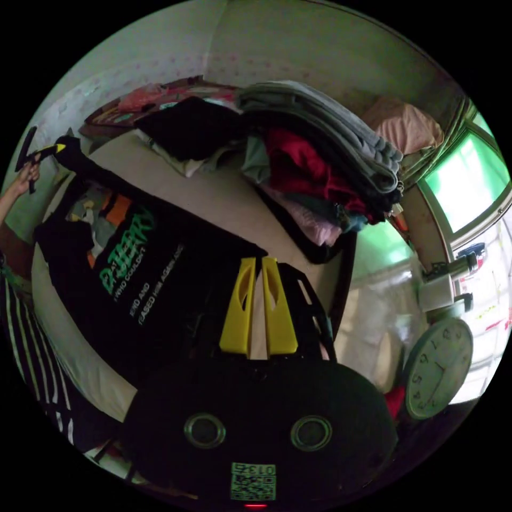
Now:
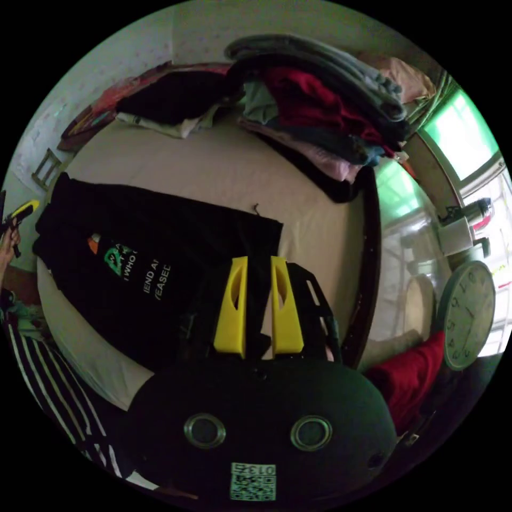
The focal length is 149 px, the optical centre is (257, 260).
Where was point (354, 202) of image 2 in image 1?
[330, 262]
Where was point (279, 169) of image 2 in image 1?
[266, 226]
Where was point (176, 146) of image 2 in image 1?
[180, 183]
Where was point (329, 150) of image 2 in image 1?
[315, 212]
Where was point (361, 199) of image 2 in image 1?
[339, 257]
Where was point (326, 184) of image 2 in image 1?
[305, 246]
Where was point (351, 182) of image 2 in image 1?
[330, 245]
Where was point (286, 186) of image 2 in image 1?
[267, 244]
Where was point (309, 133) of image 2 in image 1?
[299, 195]
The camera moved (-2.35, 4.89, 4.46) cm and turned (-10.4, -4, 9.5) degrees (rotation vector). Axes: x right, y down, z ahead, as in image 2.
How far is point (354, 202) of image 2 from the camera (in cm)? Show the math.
Same point in image 1: (330, 262)
Lens distortion: too large to triangulate
Depth by eye ≈ 31.2 cm
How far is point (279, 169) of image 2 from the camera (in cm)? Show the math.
Same point in image 1: (266, 226)
Lens distortion: too large to triangulate
Depth by eye ≈ 29.5 cm
